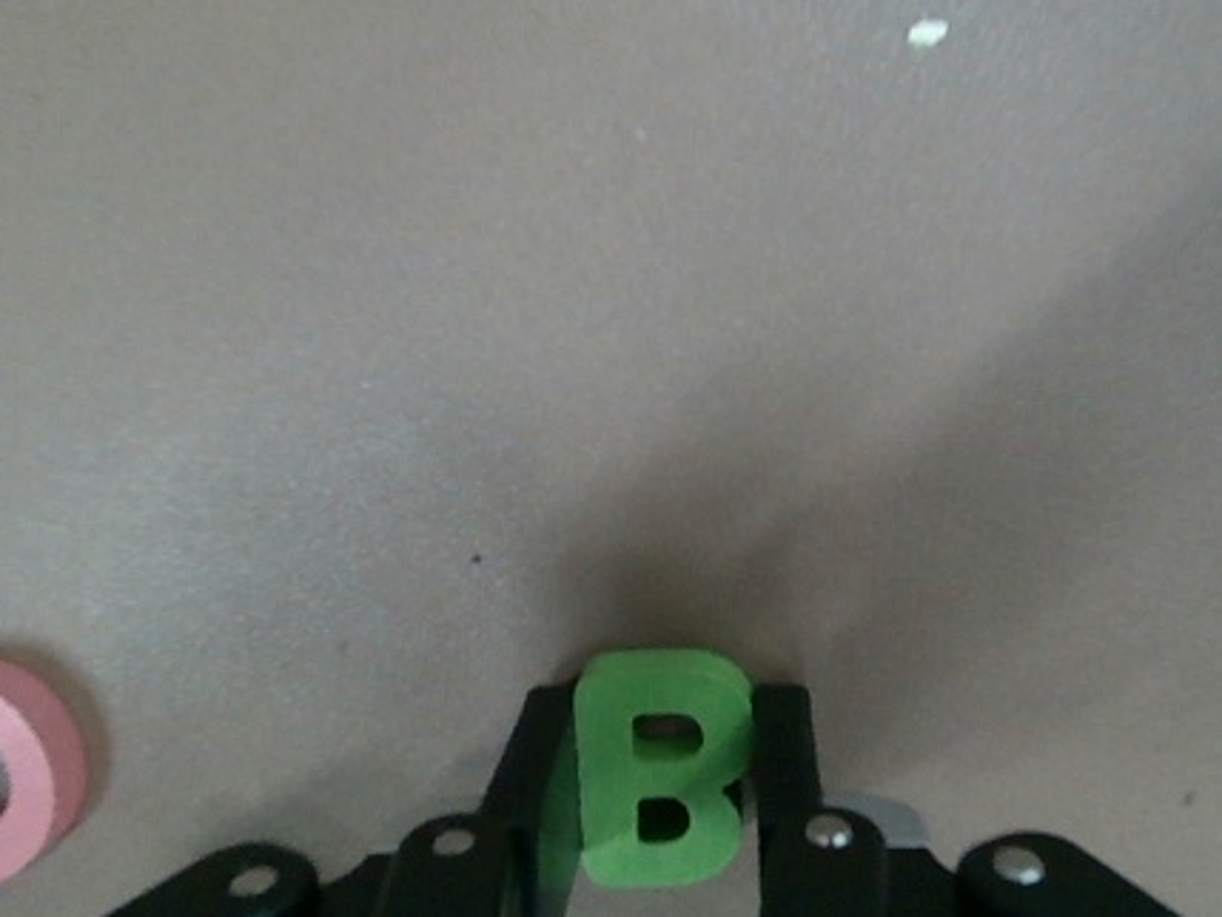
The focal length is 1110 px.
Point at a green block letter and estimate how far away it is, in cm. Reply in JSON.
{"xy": [659, 716], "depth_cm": 15.3}
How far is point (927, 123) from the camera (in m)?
0.147
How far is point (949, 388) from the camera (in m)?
0.151
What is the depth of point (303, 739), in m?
0.163
